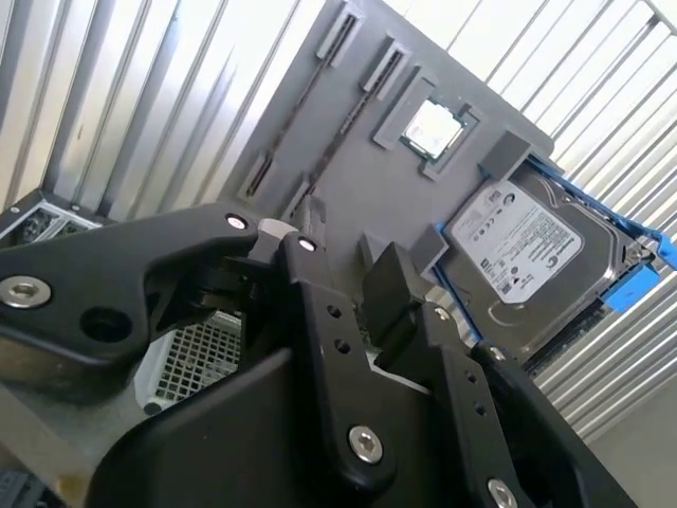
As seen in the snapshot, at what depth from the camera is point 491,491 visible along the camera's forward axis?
65mm

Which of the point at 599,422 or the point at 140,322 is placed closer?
the point at 140,322

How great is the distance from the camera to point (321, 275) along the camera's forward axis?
0.339ft

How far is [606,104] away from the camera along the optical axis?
12.73 inches

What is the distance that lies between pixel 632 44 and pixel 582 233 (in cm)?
17.2

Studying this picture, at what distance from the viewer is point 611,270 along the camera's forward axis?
0.214 m

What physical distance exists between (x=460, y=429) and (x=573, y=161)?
0.339 m

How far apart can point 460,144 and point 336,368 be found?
272 millimetres

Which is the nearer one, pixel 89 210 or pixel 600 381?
pixel 89 210

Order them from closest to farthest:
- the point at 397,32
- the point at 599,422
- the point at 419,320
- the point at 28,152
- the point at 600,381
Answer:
the point at 419,320
the point at 397,32
the point at 28,152
the point at 600,381
the point at 599,422

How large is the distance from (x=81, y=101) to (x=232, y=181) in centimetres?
11.3

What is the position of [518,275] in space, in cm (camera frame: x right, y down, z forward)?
(11.4, 1.4, 26.3)

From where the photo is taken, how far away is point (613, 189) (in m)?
0.364

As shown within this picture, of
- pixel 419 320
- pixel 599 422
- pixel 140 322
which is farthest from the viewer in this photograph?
pixel 599 422

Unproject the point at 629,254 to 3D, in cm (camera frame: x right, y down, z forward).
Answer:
(14.9, 0.1, 21.1)

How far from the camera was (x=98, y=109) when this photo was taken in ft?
0.943

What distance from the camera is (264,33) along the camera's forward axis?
0.901 feet

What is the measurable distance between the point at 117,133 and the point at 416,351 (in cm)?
28.1

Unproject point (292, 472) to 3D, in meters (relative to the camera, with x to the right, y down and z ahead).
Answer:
(-0.007, 0.032, 0.061)

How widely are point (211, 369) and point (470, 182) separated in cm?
24.1

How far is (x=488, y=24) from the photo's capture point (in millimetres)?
285

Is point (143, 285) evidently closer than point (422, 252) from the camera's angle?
Yes

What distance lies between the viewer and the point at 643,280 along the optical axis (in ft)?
0.684
